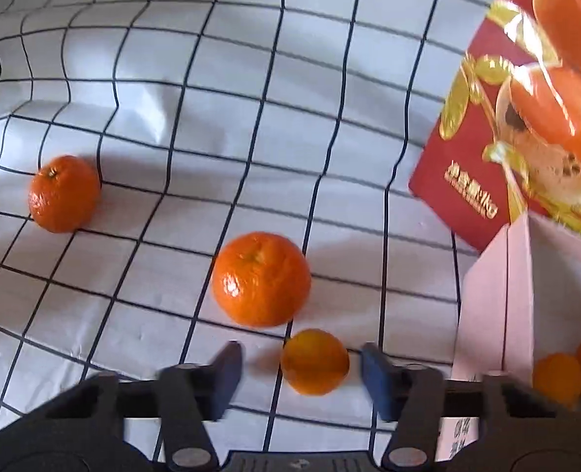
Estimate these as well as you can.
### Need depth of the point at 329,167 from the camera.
~9.1 in

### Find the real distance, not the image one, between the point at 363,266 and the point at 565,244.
~4.5 in

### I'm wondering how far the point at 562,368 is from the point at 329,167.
~7.2 in

